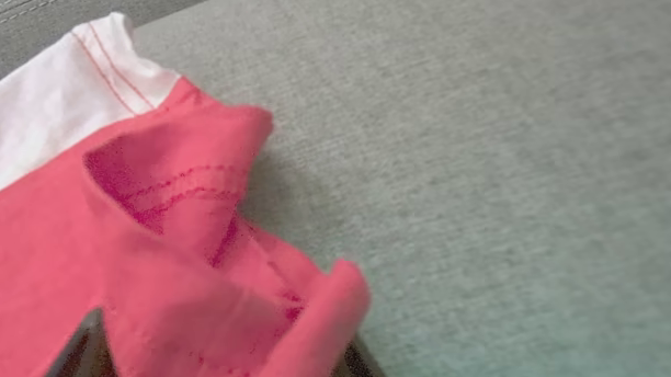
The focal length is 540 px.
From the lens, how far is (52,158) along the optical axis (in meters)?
0.140

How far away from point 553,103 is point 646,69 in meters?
0.020

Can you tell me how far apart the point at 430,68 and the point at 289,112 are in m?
0.033

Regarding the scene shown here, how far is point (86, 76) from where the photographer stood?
149 millimetres

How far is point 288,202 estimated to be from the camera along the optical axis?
11.7 centimetres

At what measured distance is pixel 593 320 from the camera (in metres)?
0.096

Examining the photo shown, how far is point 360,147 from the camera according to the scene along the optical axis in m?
0.125

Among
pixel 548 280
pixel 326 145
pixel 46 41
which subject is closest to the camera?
pixel 548 280

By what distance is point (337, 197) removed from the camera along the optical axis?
0.382ft

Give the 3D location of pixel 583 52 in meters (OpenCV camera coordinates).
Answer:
(0.052, -0.028, 0.137)

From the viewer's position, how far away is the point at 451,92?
0.133 metres

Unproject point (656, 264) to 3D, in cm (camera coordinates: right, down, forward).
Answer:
(5.2, 1.3, 10.2)

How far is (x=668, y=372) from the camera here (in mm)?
90

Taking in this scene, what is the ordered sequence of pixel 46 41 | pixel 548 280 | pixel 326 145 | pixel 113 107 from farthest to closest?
1. pixel 46 41
2. pixel 113 107
3. pixel 326 145
4. pixel 548 280

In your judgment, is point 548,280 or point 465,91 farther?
point 465,91

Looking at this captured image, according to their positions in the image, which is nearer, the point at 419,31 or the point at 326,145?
the point at 326,145

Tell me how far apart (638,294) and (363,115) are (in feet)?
0.208

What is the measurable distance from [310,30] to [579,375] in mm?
107

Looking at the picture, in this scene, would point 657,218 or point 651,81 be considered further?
point 651,81

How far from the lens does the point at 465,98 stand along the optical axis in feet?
0.431

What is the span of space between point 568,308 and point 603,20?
7.5cm

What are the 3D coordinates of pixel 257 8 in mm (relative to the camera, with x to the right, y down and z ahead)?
(-24, -54, 171)
